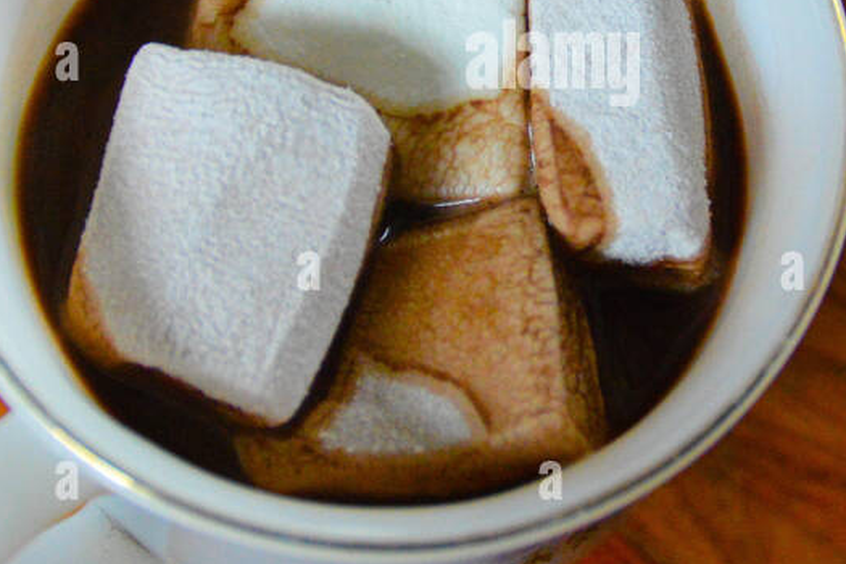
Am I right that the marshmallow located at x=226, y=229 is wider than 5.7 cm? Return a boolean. false
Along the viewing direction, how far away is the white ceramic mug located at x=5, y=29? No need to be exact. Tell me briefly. That's 22 cm.
